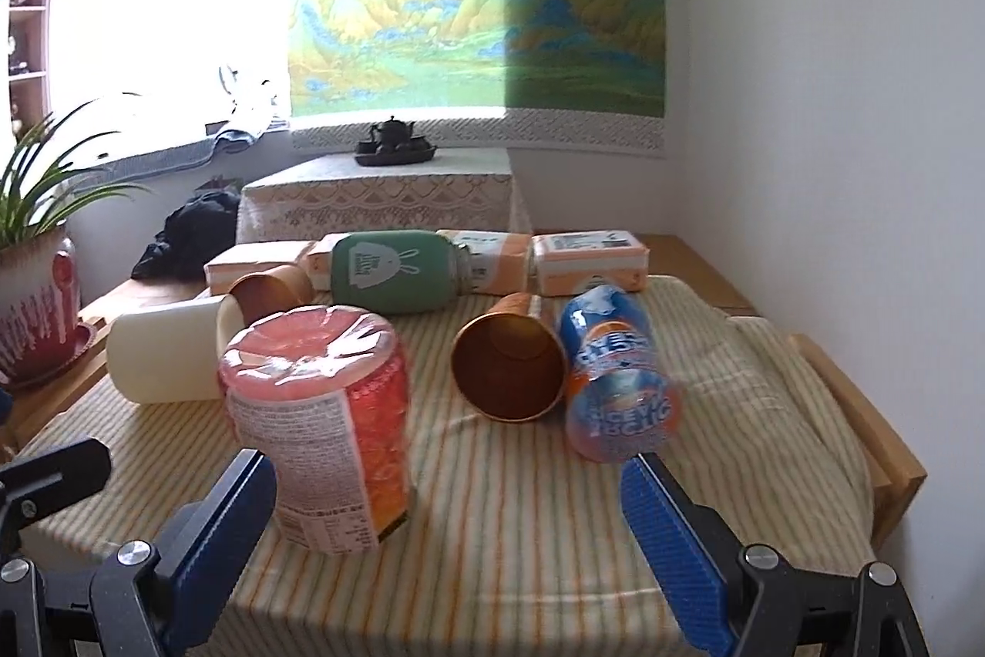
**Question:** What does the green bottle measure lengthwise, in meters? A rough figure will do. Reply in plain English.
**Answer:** The estimated length of the green bottle is 0.12 m.

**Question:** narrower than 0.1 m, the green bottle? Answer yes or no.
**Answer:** Yes

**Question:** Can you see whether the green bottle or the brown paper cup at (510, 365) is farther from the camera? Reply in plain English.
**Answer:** Comparing how far the green bottle and the brown paper cup at (510, 365) are from the camera, the farther is the green bottle.

